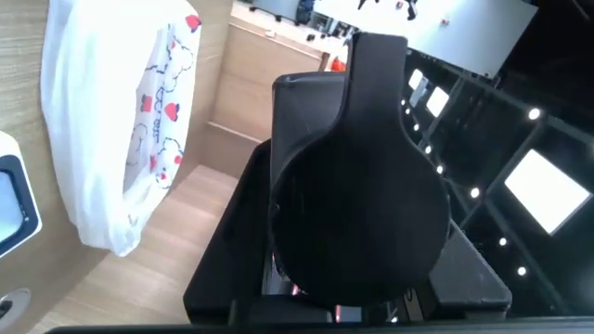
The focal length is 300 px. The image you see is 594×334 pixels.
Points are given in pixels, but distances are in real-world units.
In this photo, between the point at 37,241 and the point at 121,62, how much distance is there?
0.910 ft

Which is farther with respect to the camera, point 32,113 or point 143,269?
point 143,269

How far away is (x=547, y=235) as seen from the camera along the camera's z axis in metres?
2.63

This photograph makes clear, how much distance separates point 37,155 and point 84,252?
0.24 m

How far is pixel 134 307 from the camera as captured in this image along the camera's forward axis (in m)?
0.53

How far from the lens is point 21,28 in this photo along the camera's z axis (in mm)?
278

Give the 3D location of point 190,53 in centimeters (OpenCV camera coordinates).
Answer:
(-14.7, -15.7, 42.1)

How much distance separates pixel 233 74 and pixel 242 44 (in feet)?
0.27

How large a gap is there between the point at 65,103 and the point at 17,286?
264mm

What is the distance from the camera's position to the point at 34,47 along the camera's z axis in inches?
11.71

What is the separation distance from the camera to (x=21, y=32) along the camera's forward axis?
28.0 centimetres

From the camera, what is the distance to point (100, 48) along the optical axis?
30.7 cm

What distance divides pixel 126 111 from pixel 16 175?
11.7cm

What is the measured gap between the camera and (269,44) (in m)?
0.78

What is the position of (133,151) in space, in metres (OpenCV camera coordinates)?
(-0.268, -0.023, 0.495)

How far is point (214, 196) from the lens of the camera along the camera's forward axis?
32.79 inches

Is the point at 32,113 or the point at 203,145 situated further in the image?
the point at 203,145

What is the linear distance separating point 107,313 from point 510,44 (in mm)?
4860

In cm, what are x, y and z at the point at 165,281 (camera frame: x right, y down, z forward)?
(-25.4, 22.4, 58.5)

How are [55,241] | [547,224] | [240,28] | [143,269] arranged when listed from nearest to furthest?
[55,241], [143,269], [240,28], [547,224]

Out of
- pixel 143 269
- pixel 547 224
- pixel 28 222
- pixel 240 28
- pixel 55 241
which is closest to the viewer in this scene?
pixel 28 222

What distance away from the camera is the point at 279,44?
2.542ft

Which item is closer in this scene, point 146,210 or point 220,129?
point 146,210
